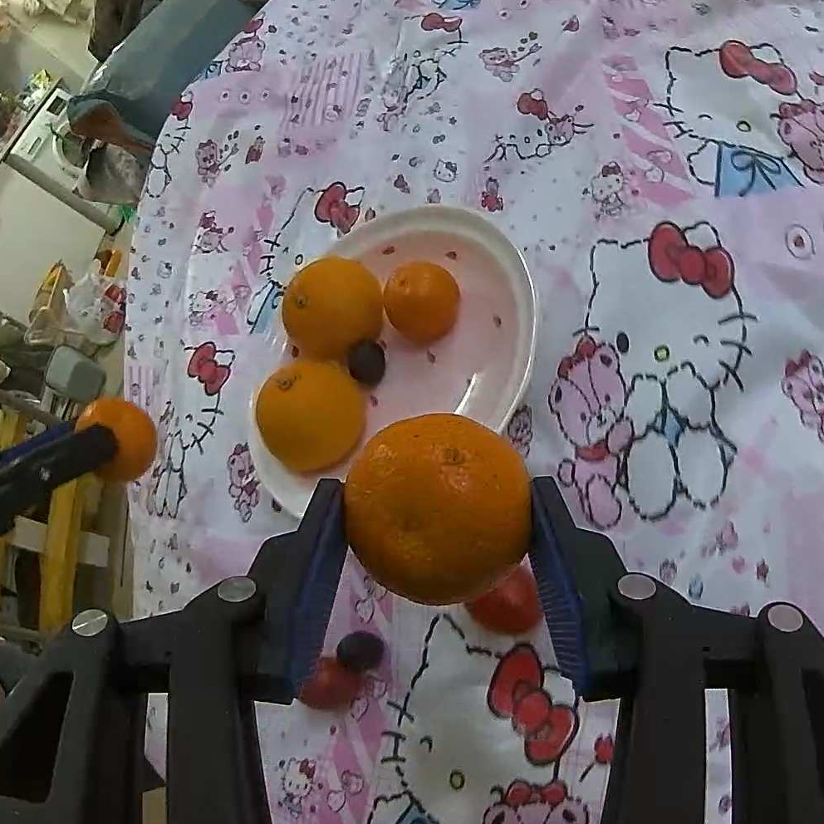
**What gripper opening do I need for the mandarin seen at (436, 490)? [cm]**
3.9 cm.

**Is it the mandarin seen at (436, 490) or the red tomato seen at (330, 689) that's farther from the camera?**
The red tomato.

**Give me the depth of the pink plate. [cm]**
27.2 cm.

